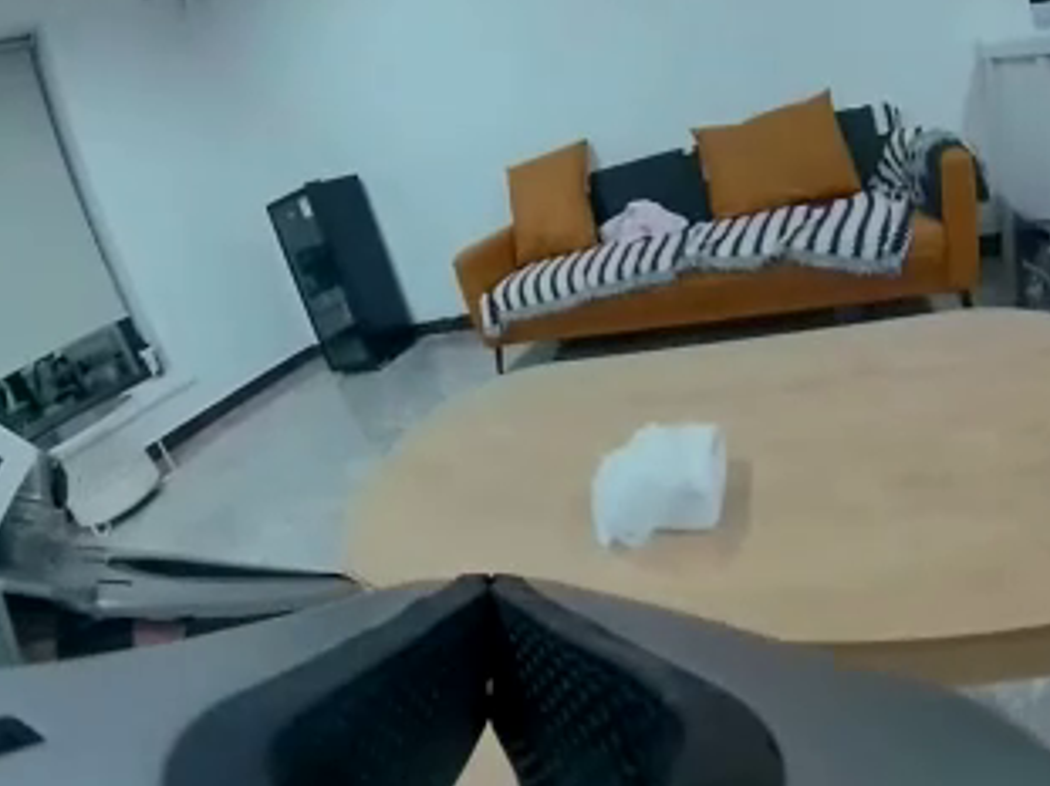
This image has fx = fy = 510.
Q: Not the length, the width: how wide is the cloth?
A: To grasp the cloth, the gripper must open about 114 millimetres.
